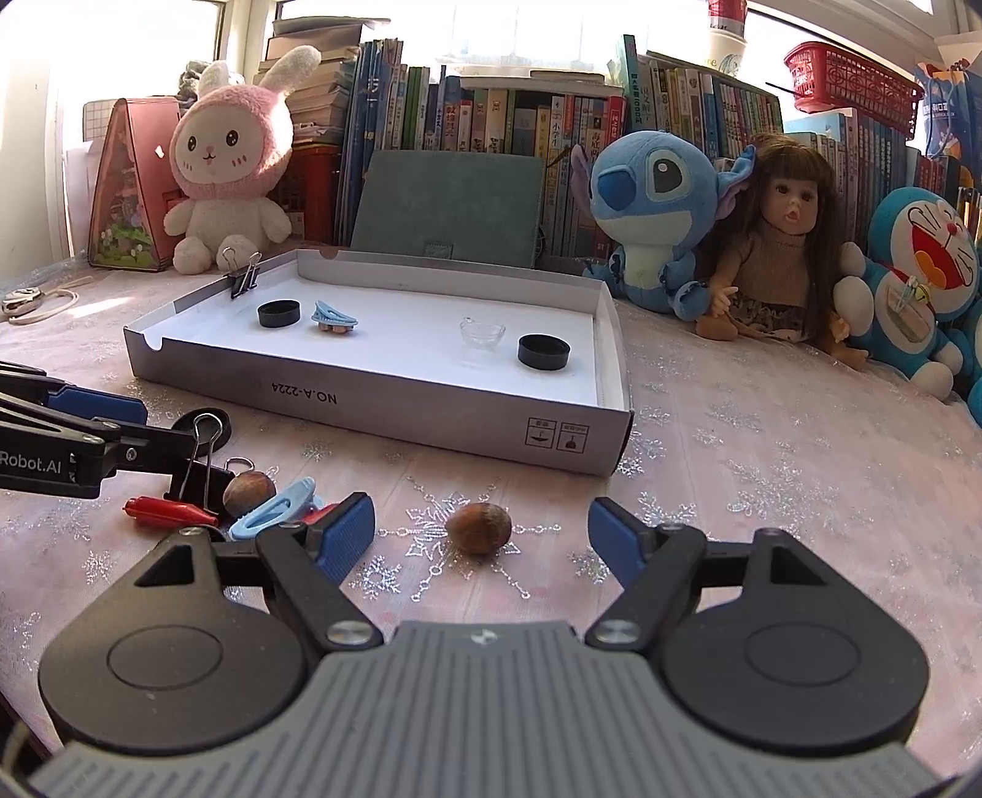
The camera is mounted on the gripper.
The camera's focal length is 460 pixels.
Prompt: If x increases rightward in the image, is the image x of the glossy brown oval nut near (479, 527) minus the image x of the doll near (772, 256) positive or negative?
[A] positive
[B] negative
Response: B

Prompt: If a tool sweeps the doll rightward in the camera image, does the doll get closer to the glossy brown oval nut near (479, 527)?
[A] no
[B] yes
Response: A

Prompt: In a top-to-bottom list of what's in the photo, would the doll be placed ahead of the glossy brown oval nut near (479, 527)?
[A] no
[B] yes
Response: B

Prompt: Were the photo reflected across its vertical midline, where would the blue plush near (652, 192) end up, right or left?
[A] right
[B] left
Response: B

